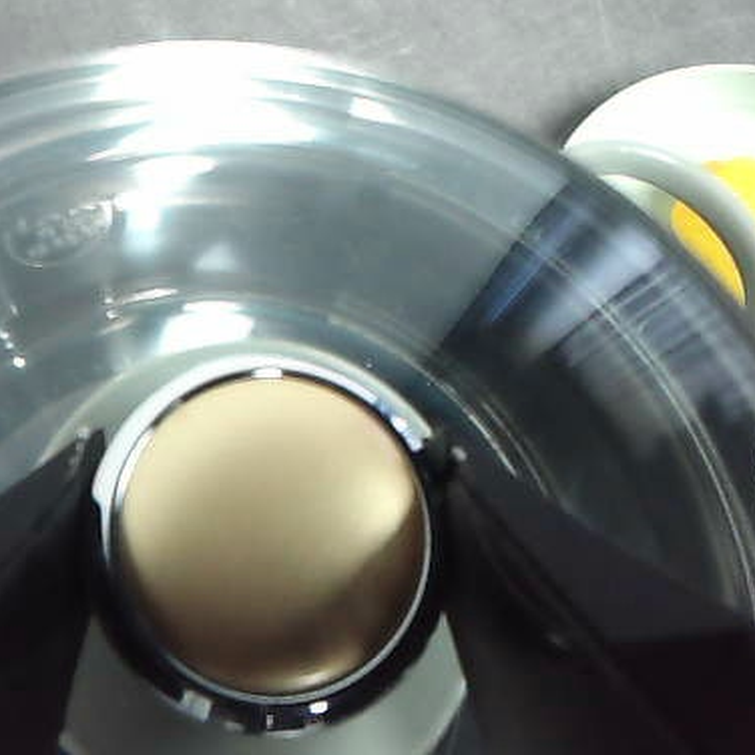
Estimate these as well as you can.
Operator: How far should the jaws open to grab the round lid knob at pixel x=276, y=549? I need it in m. A rough figure will do.
Robot: 0.04 meters
Operator: Find the depth of the round lid knob at pixel x=276, y=549. I need it in m. A rough figure will do.
Robot: 0.11 meters
